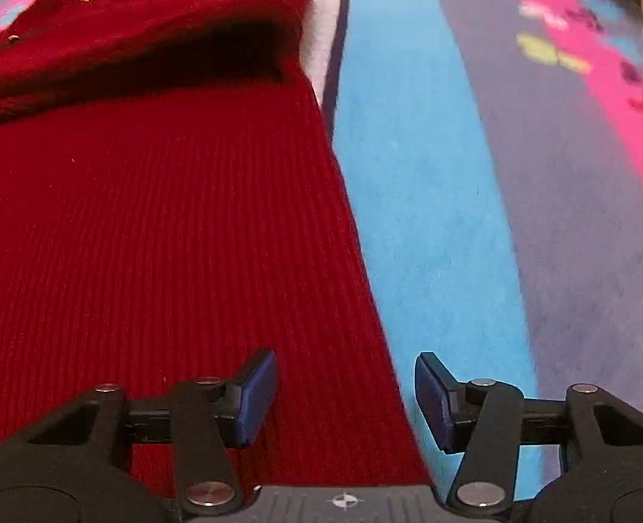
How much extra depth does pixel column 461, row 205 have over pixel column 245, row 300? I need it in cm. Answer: About 5.1 cm
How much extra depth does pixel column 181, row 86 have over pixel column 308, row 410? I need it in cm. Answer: About 12.7 cm
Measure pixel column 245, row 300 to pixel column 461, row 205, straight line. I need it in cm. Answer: About 13.1 cm
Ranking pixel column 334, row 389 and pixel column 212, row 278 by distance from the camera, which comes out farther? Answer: Pixel column 212, row 278
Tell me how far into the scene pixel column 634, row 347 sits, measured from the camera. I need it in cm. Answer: About 19.3 cm
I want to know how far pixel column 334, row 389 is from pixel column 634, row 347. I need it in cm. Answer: About 15.7 cm
